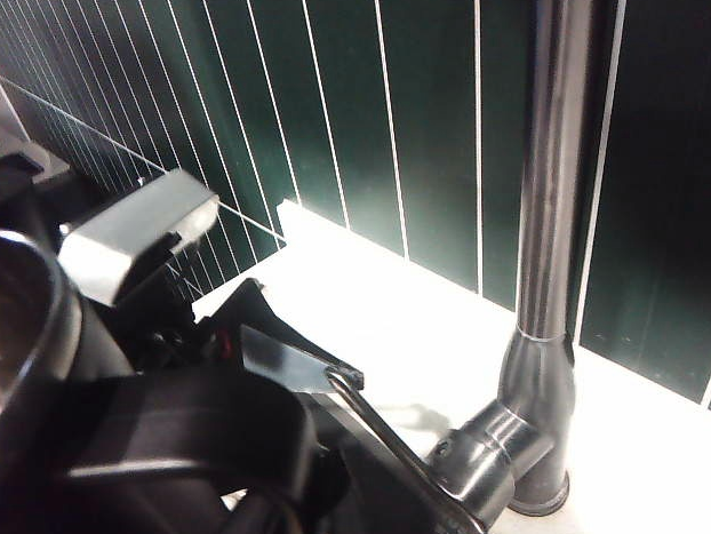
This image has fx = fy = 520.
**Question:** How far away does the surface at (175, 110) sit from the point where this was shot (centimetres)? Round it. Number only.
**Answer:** 67

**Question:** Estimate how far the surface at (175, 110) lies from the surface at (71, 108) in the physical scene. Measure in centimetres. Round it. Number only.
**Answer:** 52

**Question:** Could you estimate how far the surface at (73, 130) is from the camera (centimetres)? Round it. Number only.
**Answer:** 111

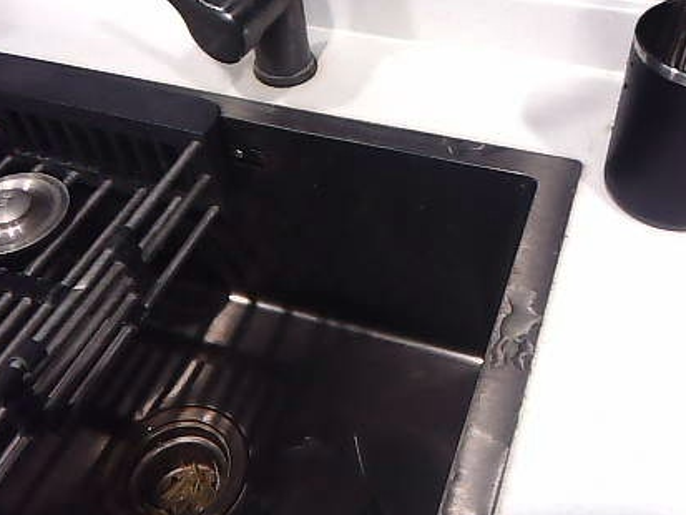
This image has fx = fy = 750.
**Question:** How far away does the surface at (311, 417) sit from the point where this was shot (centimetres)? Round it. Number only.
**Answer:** 62

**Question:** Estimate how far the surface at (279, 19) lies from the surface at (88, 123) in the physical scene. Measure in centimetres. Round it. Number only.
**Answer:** 17

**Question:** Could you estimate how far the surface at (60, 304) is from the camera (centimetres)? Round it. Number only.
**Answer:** 46

